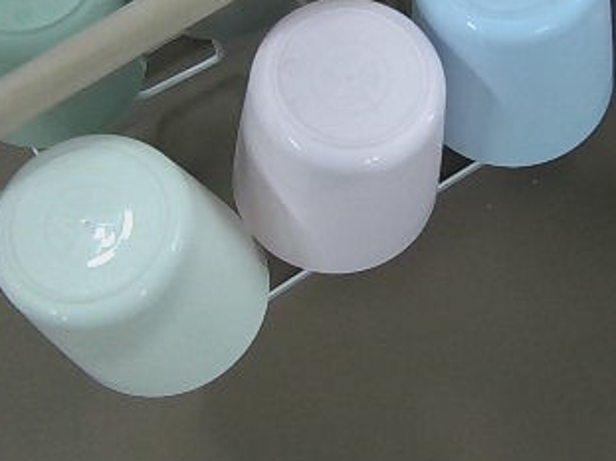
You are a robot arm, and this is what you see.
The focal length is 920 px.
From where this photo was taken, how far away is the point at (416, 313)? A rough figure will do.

About 16 in.

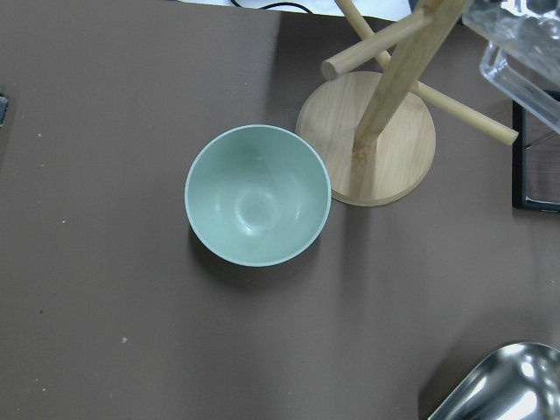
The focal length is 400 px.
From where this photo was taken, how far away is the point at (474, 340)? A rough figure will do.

About 16 in.

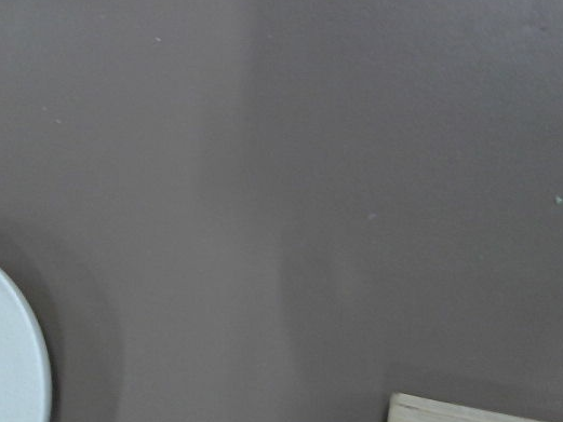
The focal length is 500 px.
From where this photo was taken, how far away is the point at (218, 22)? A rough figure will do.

About 12 in.

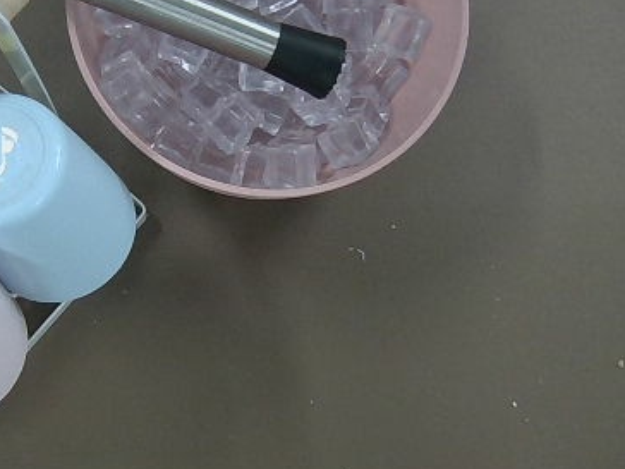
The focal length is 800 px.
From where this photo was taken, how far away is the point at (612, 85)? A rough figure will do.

About 21 in.

